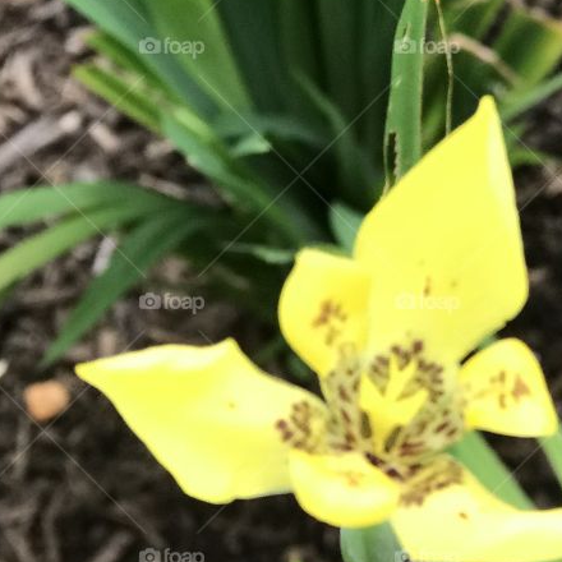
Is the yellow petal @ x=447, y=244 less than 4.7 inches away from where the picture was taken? Nope
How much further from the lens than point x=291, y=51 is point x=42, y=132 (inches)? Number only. 4.1
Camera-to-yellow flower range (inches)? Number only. 12.1
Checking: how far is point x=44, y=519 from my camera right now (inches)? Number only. 22.2
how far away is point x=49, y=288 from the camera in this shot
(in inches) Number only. 23.3
